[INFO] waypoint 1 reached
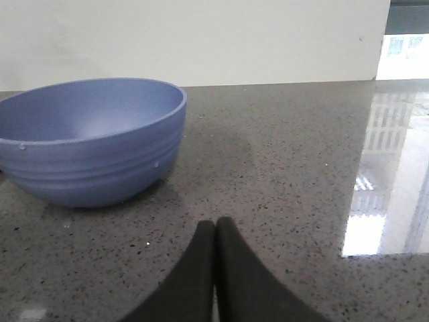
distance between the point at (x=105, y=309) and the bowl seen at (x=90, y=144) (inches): 3.5
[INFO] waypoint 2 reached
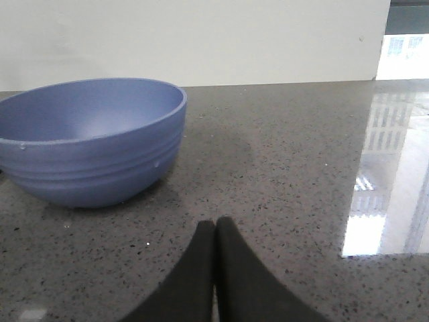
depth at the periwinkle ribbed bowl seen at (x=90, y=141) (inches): 7.4
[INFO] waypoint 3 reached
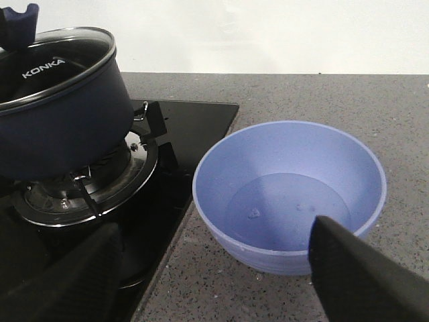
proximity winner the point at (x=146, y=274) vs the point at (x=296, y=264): point at (x=296, y=264)
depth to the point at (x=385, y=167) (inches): 13.8
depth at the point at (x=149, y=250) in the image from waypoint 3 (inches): 12.3
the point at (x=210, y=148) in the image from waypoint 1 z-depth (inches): 13.6
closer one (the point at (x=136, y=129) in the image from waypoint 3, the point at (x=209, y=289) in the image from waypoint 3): point at (x=209, y=289) in the image from waypoint 3
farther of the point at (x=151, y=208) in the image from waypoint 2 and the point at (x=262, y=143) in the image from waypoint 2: point at (x=262, y=143) in the image from waypoint 2
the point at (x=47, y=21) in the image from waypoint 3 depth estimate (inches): 24.6
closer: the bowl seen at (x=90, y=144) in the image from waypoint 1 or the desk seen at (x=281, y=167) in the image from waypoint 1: bowl
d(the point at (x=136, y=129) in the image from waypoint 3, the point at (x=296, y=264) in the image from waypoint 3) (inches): 11.8
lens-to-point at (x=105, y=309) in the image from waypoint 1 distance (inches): 6.9
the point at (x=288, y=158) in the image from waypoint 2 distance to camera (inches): 12.6
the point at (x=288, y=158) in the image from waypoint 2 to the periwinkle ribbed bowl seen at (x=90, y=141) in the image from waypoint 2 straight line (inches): 7.7
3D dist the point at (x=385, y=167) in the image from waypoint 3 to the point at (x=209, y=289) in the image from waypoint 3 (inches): 8.8
